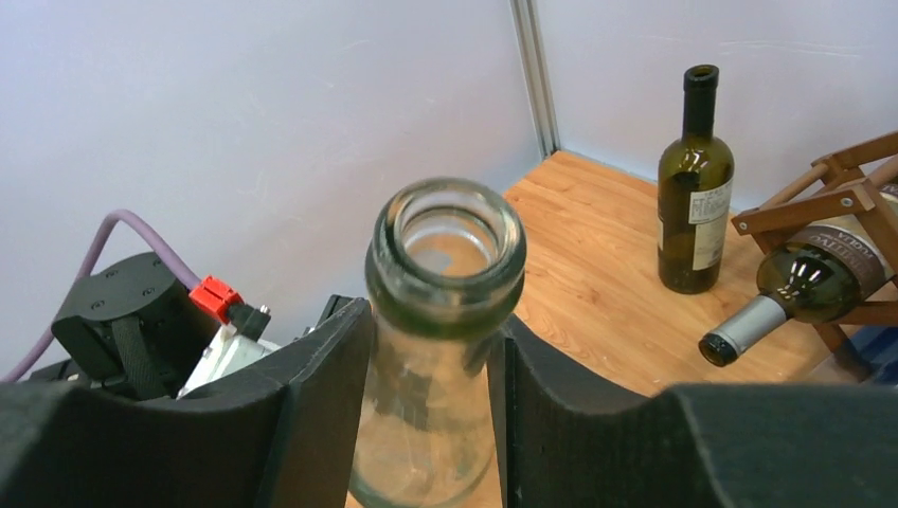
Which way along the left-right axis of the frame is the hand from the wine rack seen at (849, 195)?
left
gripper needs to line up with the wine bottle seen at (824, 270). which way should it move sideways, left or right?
right
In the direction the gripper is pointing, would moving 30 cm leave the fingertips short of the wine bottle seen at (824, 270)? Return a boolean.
false
